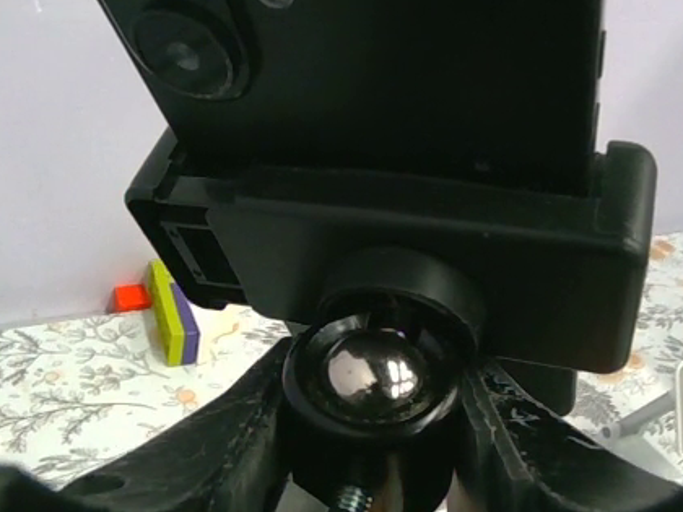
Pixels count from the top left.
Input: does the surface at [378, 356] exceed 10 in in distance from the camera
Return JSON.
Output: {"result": false}
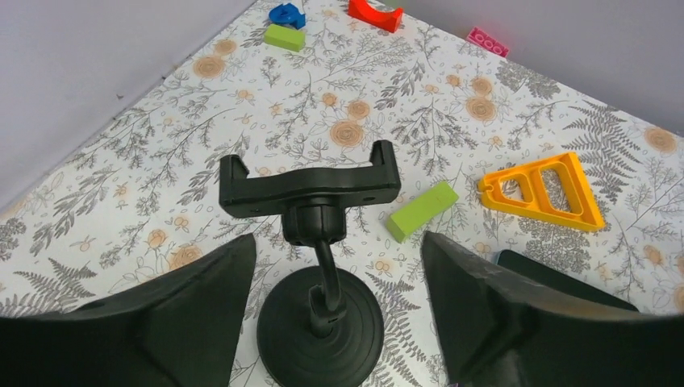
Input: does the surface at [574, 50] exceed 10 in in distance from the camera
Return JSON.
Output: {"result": true}
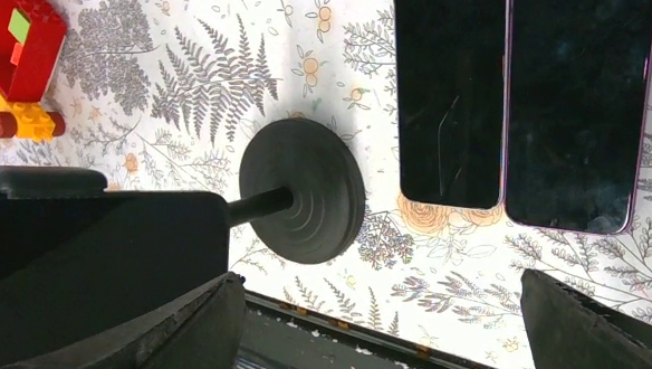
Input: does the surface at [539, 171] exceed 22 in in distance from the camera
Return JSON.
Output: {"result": false}
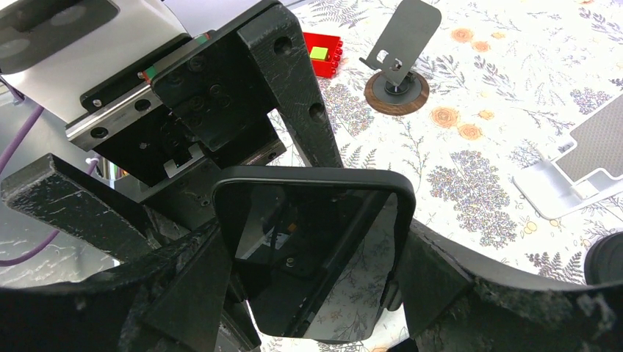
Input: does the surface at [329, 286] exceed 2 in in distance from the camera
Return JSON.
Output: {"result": true}
